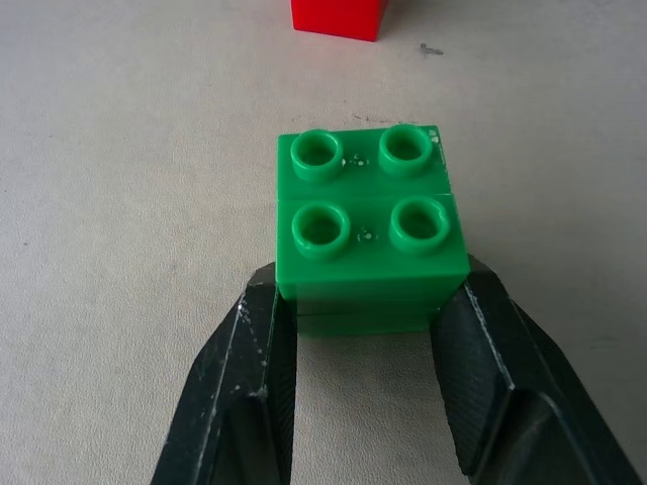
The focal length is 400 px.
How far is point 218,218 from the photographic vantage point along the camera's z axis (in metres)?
0.11

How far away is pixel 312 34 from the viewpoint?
5.35 inches

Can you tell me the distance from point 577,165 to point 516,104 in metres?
0.03

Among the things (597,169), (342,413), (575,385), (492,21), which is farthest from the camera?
(492,21)

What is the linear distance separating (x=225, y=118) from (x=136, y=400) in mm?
81

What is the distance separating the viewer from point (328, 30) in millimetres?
135

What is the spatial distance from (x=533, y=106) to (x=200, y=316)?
0.11 meters

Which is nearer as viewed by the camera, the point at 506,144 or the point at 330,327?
the point at 330,327

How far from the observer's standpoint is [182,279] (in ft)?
0.33

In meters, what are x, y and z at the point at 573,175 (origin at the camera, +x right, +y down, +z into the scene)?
(0.068, -0.019, 0.109)

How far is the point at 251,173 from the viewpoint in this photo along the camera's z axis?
11.3 centimetres

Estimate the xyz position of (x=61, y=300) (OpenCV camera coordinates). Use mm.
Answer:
(-66, 14, 99)

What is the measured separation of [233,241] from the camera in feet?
0.34

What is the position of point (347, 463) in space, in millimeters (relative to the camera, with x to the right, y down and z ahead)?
(5, 44, 80)

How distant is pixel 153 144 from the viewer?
118mm

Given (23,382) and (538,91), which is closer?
(23,382)

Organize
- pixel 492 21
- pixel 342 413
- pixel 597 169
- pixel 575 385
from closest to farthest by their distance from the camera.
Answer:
pixel 575 385, pixel 342 413, pixel 597 169, pixel 492 21

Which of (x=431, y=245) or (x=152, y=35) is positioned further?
(x=152, y=35)

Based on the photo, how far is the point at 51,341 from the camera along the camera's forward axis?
0.312 ft

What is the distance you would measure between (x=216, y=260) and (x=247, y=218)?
0.01m

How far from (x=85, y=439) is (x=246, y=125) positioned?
0.295ft

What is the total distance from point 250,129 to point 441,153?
63 millimetres

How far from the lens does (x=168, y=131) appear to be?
0.12m
